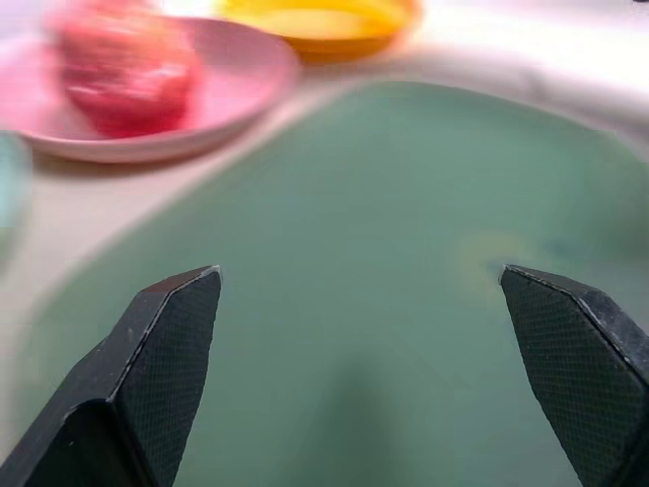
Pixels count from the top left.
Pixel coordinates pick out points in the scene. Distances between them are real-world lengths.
Could you work out the distance between the spot at pixel (394,396) and the spot at pixel (12,344)? Reply in plain English.
Answer: Measured in 3D, the distance from the spot at pixel (394,396) to the spot at pixel (12,344) is 137 millimeters.
Can you tell me whether the spot at pixel (86,271) or the spot at pixel (394,396) is closer to the camera? Reply in plain English.
Answer: Between the spot at pixel (86,271) and the spot at pixel (394,396), the one that comes first in depth is the spot at pixel (394,396).
Check whether the distance from the camera to the spot at pixel (179,291) is below 50 millimeters. Return a boolean.
Answer: False
Now determine: the spot at pixel (12,344) or the spot at pixel (181,450), which is farther from the camera? Reply in plain English.
Answer: Between the spot at pixel (12,344) and the spot at pixel (181,450), the one lying at greater depth is the spot at pixel (12,344).
Give me the depth of the spot at pixel (542,390). Reply in plain English.
Answer: From the look of it, the spot at pixel (542,390) is 84 millimeters from the camera.
Quick sanity check: the spot at pixel (141,38) more than 400 millimeters out from the camera? Return a boolean.
Answer: False
